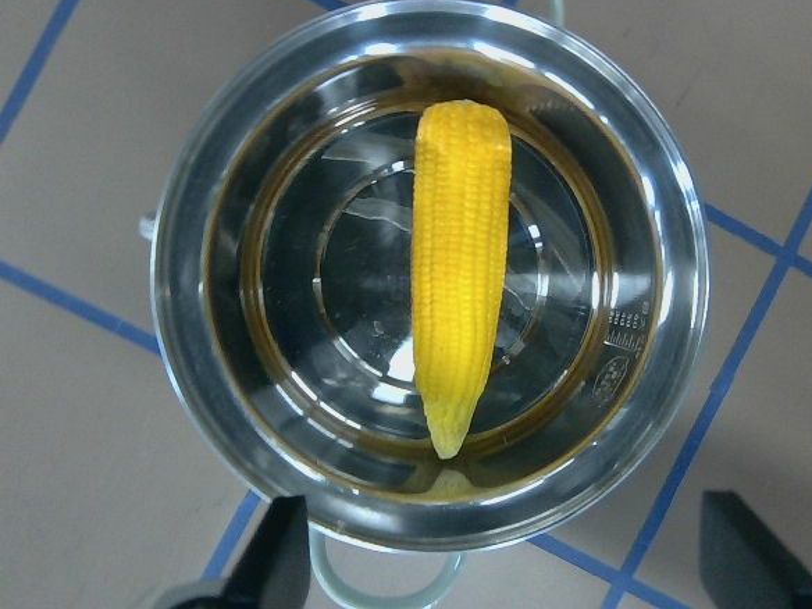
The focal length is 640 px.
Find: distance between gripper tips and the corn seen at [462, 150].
The fingertips are 18.2 cm from the corn seen at [462, 150].
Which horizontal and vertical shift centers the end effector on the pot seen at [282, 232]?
About 9.9 cm to the left and 6.2 cm up.
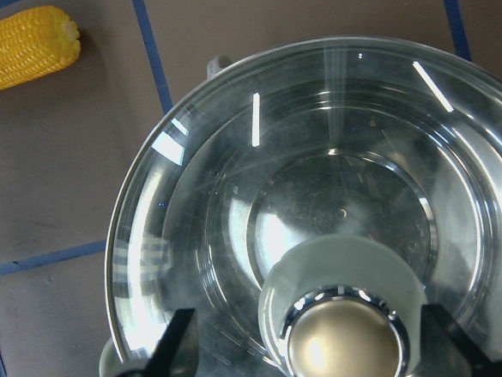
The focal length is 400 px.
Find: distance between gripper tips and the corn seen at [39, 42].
The fingertips are 29.4 cm from the corn seen at [39, 42].
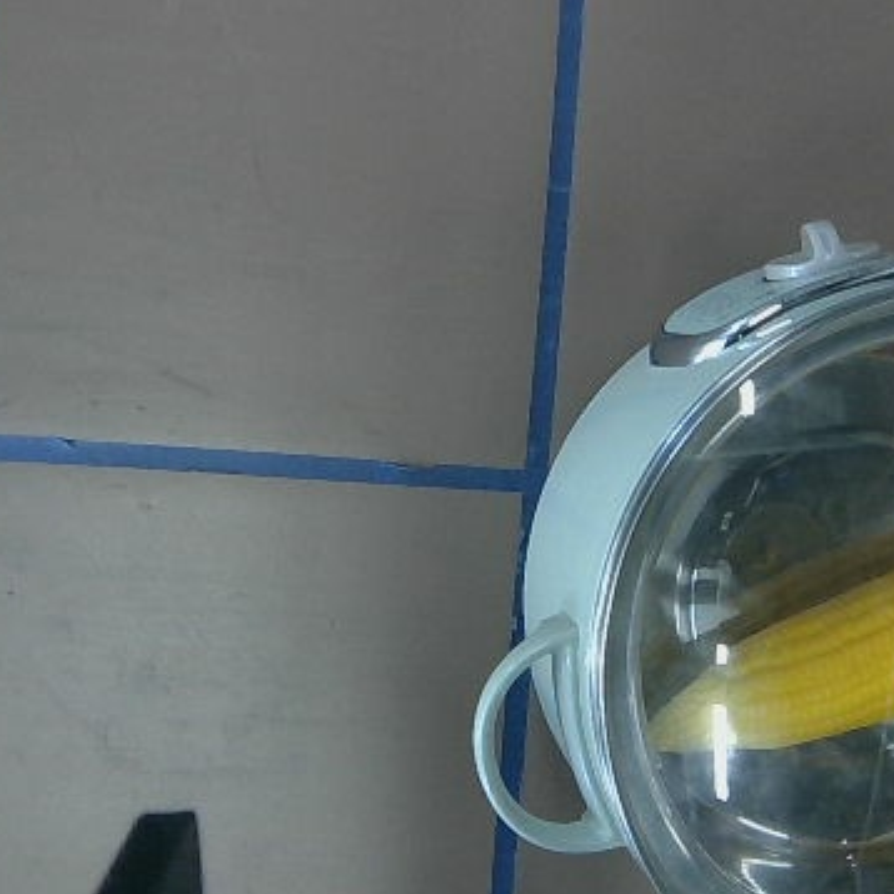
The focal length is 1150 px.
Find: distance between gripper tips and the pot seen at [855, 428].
The fingertips are 31.7 cm from the pot seen at [855, 428].
